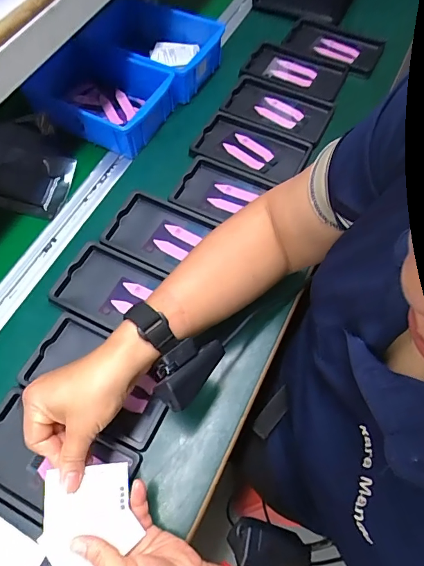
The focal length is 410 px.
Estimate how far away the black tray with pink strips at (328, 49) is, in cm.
71.0
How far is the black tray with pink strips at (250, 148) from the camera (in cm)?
60.6
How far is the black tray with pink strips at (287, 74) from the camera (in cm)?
68.6
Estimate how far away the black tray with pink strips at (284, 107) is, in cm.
64.5
